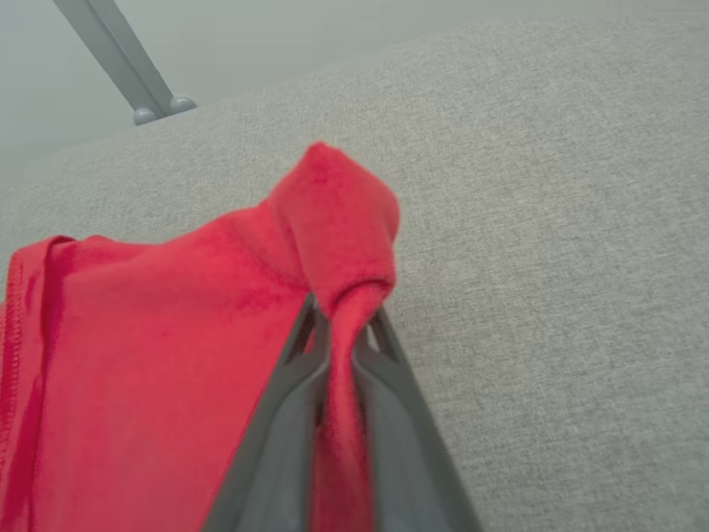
Which is the closer of the two, the spot at (608, 441) or the spot at (688, 280)? Tell me briefly. Answer: Closer: the spot at (608, 441)
Camera-to-spot at (616, 82) range? I need it in cm. Round it. Tell me briefly. Answer: Close to 26 centimetres.
What depth does the camera see the spot at (322, 34) at? I need it in cm. Round it. Tell me briefly. Answer: About 60 centimetres from the camera.
How far from the camera would you say the spot at (180, 103) is? I need it in cm. Round it. Tell me briefly. Answer: I'd estimate 65 centimetres.
